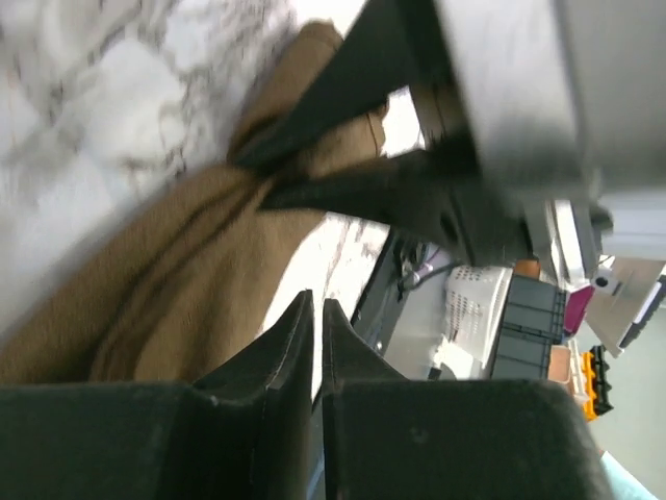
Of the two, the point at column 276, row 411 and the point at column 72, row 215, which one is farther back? the point at column 72, row 215
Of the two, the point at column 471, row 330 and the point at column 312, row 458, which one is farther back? the point at column 471, row 330
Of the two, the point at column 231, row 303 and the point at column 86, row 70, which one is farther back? the point at column 231, row 303
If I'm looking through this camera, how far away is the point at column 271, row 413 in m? 0.066 m
